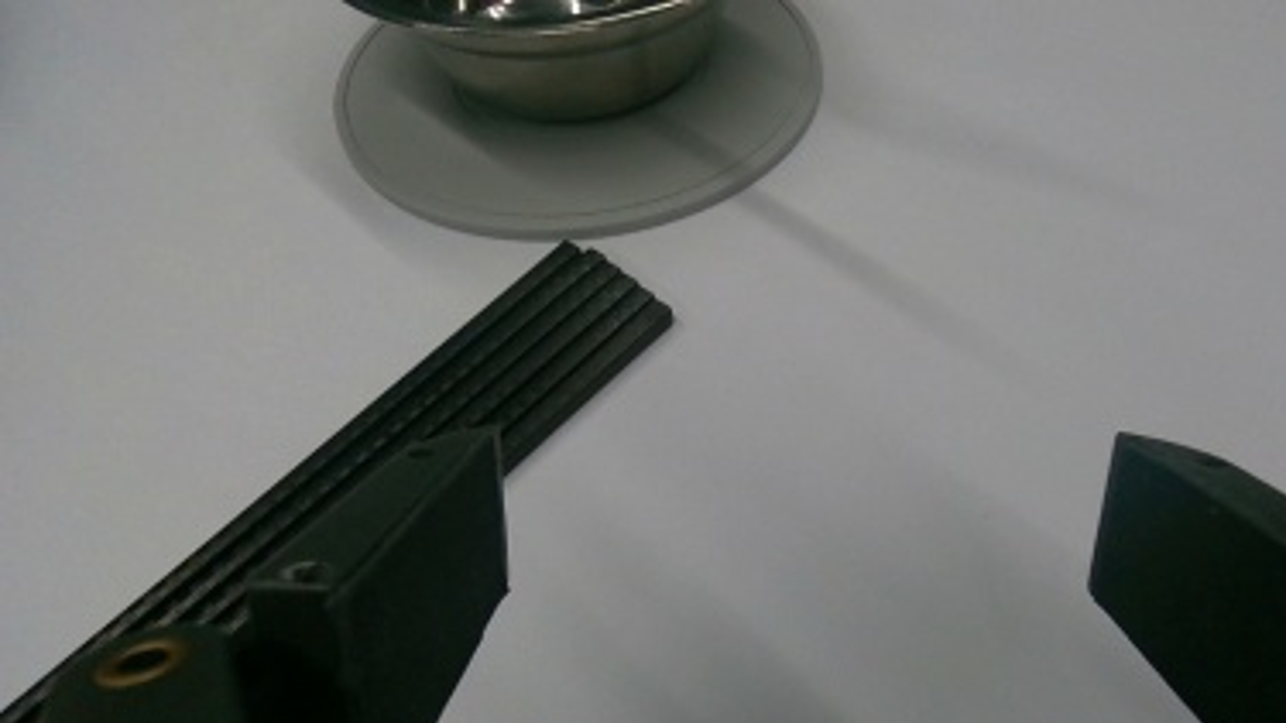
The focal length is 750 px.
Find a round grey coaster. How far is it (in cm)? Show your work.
Location: (502, 176)
Opposite edges: (345, 141), (814, 109)
Apparent size = √((814 - 345)² + (141 - 109)²) = 470 px
Actual size ≈ 14.6 cm
Depth = focal length · actual size / apparent size = 750 · 14.6 / 470 = 23.3 cm
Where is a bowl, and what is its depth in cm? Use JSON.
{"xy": [543, 59], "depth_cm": 19.8}
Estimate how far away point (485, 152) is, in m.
0.22
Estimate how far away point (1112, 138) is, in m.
0.23
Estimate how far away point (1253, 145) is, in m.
0.23
